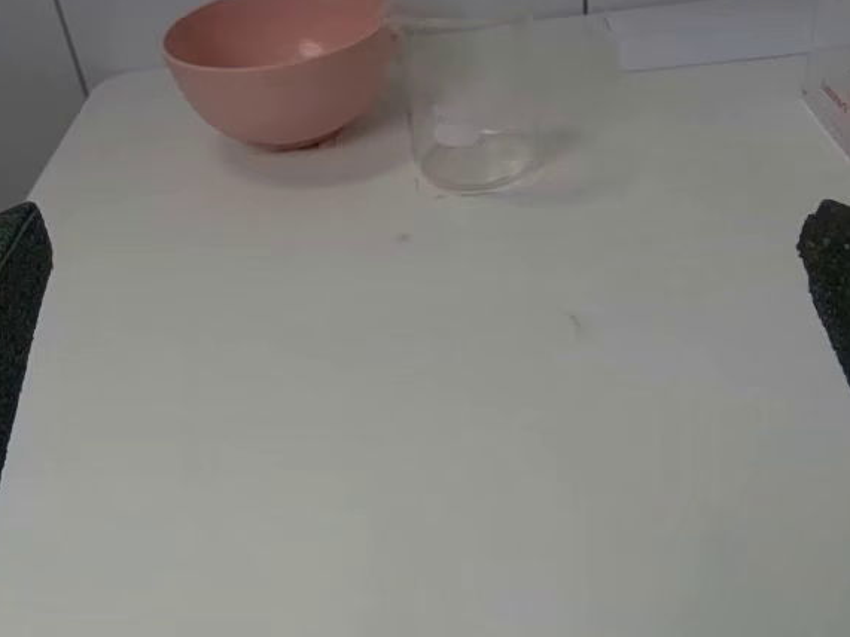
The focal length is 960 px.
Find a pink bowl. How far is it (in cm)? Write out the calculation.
Pixel: (289, 84)
Edge pixels: (176, 78), (390, 53)
Apparent size = sqrt((390 - 176)**2 + (78 - 53)**2) = 215 px
Actual size ~ 12.9 cm
Distance = focal length * actual size / apparent size = 960 * 12.9 / 215 = 57.6 cm
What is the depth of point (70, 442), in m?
0.423
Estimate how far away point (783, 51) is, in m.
0.599
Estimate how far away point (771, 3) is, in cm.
65.4
